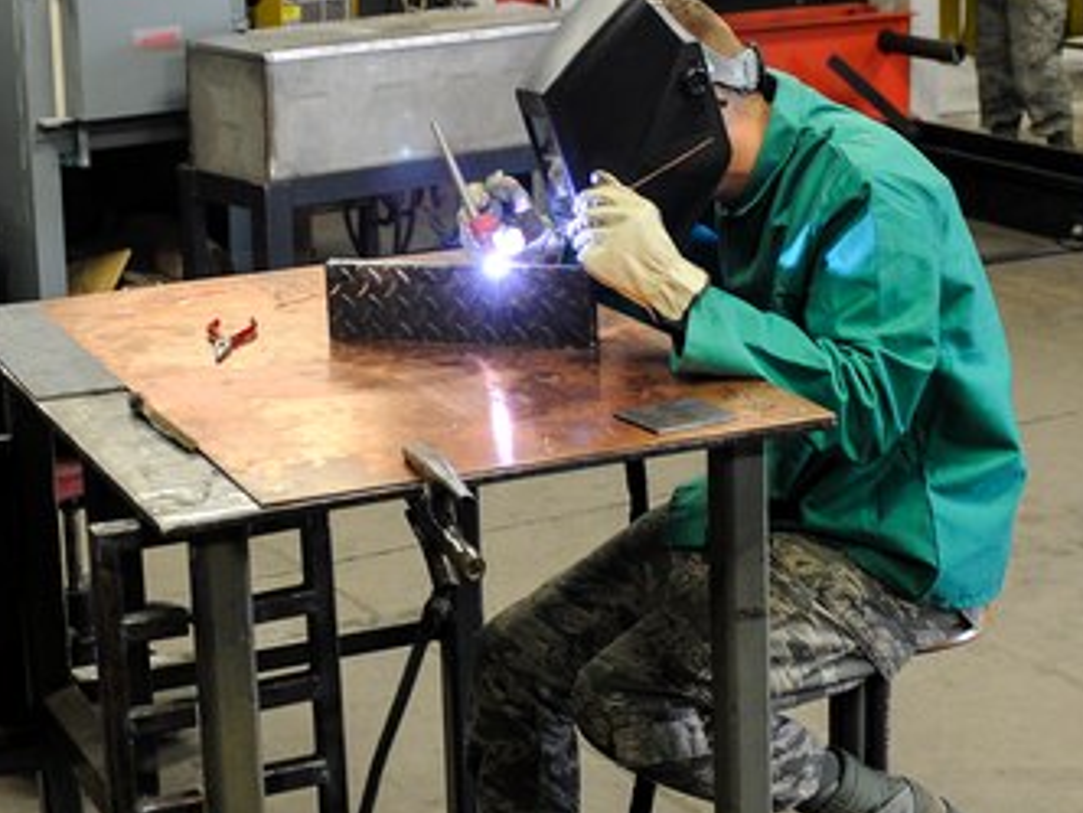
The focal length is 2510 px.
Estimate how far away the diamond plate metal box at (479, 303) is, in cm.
304.9
